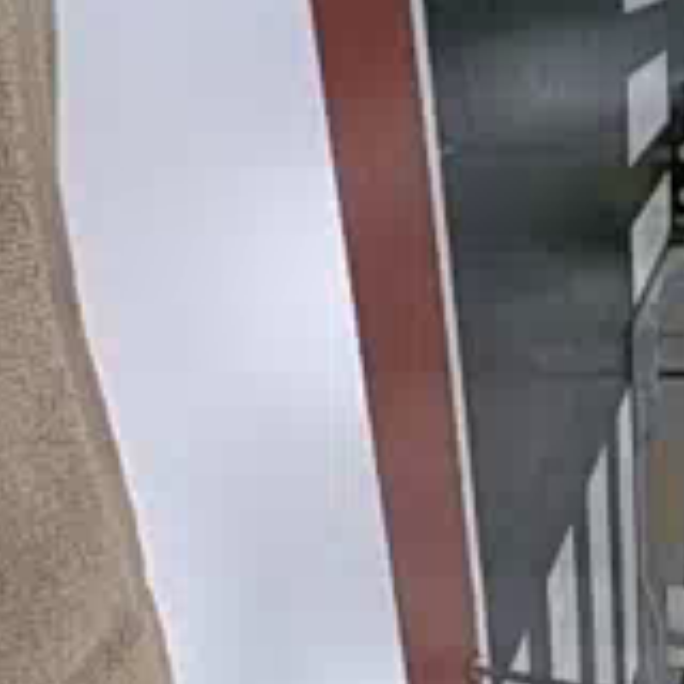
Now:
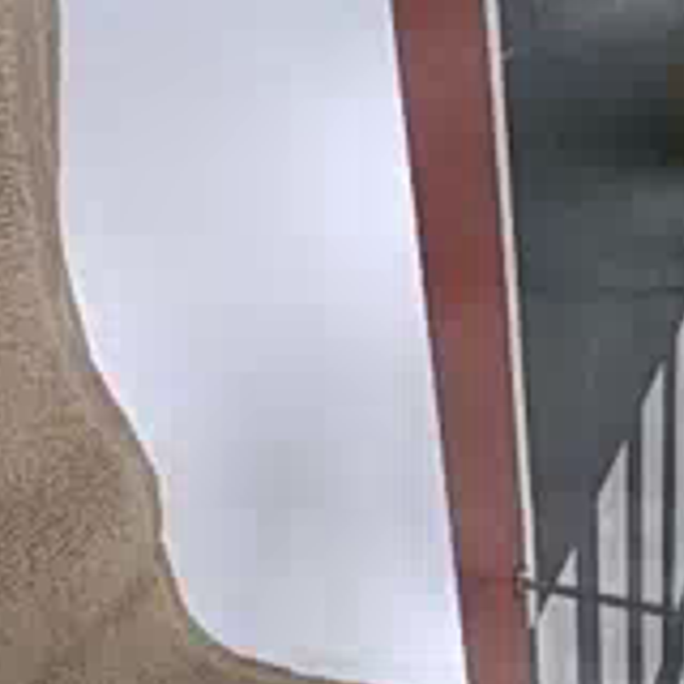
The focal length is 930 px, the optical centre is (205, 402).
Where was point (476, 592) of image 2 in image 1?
[426, 678]
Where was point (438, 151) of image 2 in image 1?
[380, 242]
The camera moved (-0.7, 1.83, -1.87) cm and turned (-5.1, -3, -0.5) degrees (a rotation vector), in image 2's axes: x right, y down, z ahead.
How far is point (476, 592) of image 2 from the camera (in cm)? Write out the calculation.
In image 1: (426, 678)
Lens distortion: small
With the camera's turn undone = (426, 678) rotated by (5.1, 3, 0.5) degrees = (471, 595)
Disparity in x = 471 - 476 = -5 px, too small to triangulate
Depth by eye ≈ 316.8 cm
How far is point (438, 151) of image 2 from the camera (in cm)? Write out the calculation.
In image 1: (380, 242)
Lens distortion: small
With the camera's turn undone = (380, 242) rotated by (5.1, 3, 0.5) degrees = (437, 155)
Disparity in y = 155 - 151 = 4 px, too small to triangulate
Depth by eye ≈ 254.6 cm
